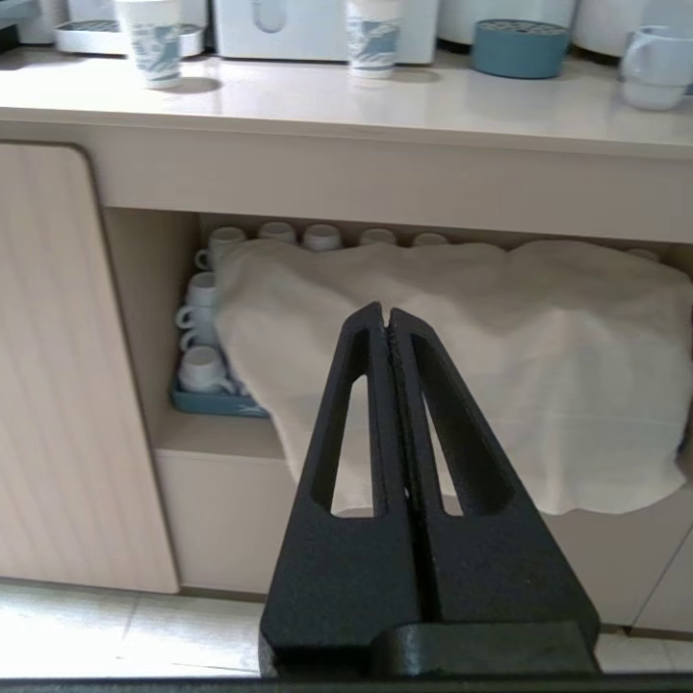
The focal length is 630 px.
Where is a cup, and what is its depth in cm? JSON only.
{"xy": [380, 32], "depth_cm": 72.1}
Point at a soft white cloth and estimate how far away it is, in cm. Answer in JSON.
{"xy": [559, 314], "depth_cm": 85.9}
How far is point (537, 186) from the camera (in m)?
0.64
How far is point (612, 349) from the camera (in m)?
0.87
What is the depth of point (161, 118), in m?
0.62
